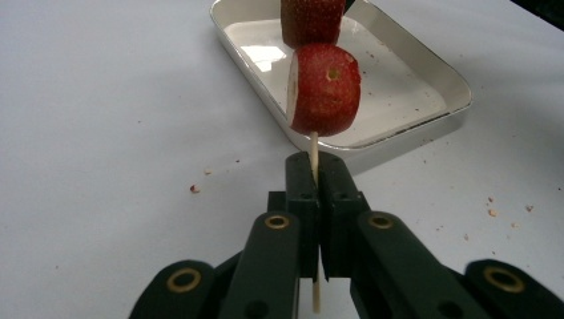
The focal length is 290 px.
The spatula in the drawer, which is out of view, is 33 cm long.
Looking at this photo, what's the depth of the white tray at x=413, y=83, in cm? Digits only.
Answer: 21.9
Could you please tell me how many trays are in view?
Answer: There is one tray in view.
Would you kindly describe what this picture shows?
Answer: A black gripper holds a thin wooden skewer with a red-skinned piece of food at its end, near a white tray with another red piece above it on a pale surface with scattered crumbs.
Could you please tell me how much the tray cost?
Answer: Can't tell from the photo.
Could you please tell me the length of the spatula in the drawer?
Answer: The spatula in the drawer is 33 cm long.
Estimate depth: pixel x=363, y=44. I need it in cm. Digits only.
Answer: 23.7
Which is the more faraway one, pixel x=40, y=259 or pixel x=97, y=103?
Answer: pixel x=97, y=103
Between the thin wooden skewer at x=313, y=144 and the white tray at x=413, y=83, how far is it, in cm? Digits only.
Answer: 16.1
